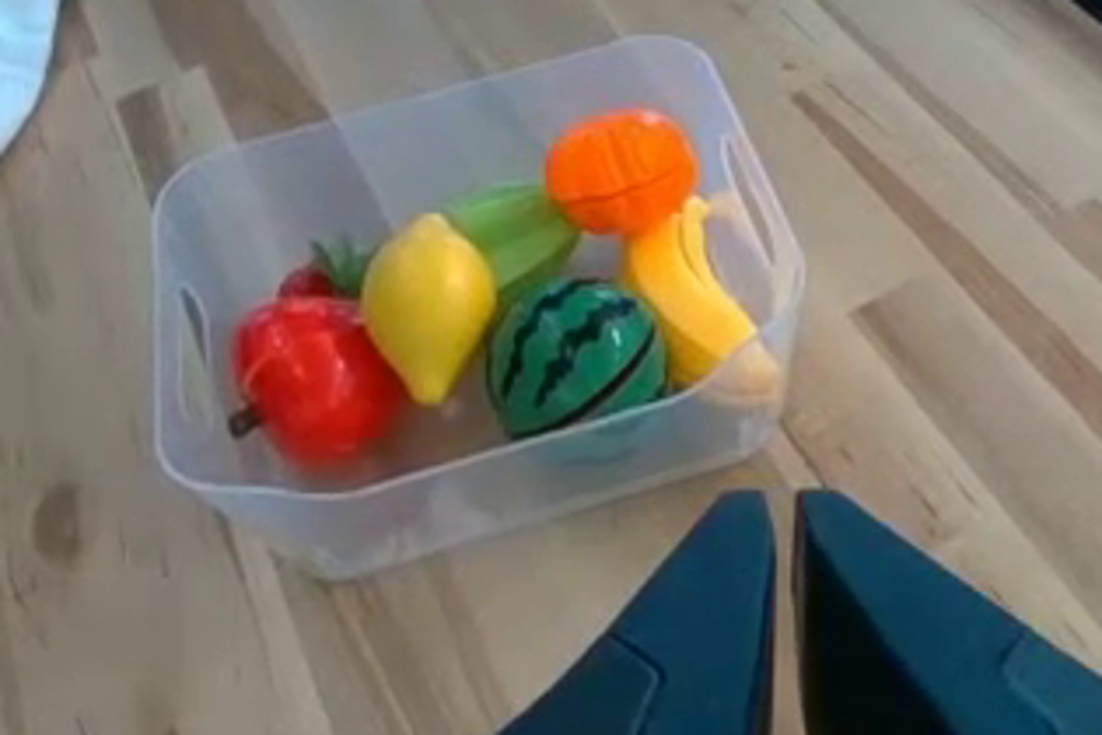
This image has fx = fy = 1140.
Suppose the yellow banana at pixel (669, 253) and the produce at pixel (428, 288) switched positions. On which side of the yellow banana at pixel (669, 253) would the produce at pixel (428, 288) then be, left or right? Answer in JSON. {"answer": "right"}
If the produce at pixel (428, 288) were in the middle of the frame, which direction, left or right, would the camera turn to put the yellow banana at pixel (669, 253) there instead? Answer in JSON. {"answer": "right"}
